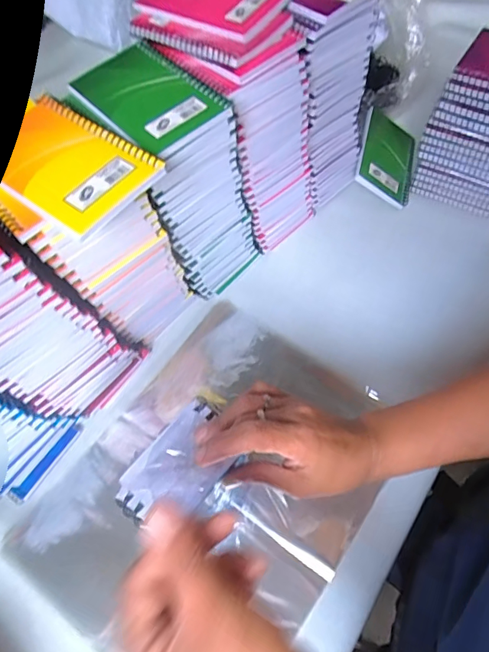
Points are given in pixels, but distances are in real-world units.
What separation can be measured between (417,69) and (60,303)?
592 millimetres

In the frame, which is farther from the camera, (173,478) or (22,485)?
(22,485)

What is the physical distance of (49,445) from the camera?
1.468 feet

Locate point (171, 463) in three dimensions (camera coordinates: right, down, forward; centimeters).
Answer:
(-5.2, 9.9, 31.5)

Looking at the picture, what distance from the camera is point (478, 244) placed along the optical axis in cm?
55.0

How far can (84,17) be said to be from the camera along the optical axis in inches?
29.30

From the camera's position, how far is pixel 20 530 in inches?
16.50

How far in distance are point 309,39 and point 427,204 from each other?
0.278m

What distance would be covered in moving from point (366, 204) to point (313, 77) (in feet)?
0.656

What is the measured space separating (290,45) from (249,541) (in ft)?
1.441

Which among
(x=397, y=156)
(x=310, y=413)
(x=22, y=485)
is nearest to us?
(x=310, y=413)

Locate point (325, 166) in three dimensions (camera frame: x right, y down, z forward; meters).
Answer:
(0.099, -0.197, 0.541)

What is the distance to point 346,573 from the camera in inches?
15.33

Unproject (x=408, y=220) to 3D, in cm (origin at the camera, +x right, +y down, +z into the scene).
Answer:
(21.6, -13.9, 58.0)

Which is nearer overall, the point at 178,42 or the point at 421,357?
the point at 178,42

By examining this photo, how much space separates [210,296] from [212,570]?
36.0cm

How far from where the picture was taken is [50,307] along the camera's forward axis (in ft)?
1.081

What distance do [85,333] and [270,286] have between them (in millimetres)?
234

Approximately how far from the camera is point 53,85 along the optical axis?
0.943 metres

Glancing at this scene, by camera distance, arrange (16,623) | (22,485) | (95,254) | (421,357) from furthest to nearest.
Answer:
(421,357)
(22,485)
(16,623)
(95,254)

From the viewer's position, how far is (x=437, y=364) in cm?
47.4

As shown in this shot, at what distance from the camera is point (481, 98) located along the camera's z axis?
446 millimetres
